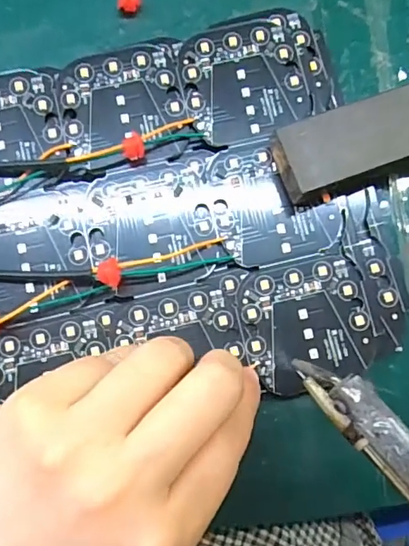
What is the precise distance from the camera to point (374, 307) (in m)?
0.21

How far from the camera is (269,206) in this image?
0.21 m

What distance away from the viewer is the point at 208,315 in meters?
0.21

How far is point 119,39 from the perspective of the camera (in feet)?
0.77

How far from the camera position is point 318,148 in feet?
0.65

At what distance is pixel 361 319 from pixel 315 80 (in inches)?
4.26

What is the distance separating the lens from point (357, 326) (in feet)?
0.68

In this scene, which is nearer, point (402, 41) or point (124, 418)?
point (124, 418)

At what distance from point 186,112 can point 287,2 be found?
76 millimetres

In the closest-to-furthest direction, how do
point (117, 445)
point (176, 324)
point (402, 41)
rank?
point (117, 445) → point (176, 324) → point (402, 41)

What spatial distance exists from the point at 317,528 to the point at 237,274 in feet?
0.73

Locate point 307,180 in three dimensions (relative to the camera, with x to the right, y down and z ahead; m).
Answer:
(0.041, -0.037, 0.197)

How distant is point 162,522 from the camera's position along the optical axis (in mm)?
135

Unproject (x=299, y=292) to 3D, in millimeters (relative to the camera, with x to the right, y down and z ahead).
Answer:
(40, 8, 209)

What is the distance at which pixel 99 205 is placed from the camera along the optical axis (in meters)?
0.21

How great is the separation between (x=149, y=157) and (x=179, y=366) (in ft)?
0.33

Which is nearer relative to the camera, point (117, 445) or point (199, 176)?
point (117, 445)

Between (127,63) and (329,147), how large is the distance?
0.10 m

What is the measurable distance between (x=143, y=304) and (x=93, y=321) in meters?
0.02

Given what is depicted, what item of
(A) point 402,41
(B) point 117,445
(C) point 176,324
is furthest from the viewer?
(A) point 402,41

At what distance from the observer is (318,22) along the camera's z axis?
9.28 inches

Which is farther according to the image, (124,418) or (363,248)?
(363,248)

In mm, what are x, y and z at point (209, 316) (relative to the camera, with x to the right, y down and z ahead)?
(2, 18, 208)
